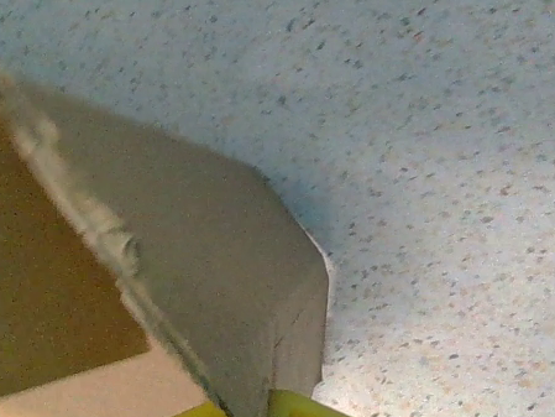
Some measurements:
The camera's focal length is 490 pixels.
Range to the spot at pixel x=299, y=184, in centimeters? 21.5 centimeters
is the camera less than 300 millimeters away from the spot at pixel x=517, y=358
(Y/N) Y
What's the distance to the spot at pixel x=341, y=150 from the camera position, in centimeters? 21.1 centimeters
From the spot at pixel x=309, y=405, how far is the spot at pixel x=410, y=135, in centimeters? 14.9 centimeters
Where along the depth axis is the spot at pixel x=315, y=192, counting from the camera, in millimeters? 213 millimeters
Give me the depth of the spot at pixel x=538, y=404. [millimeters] 199 millimeters
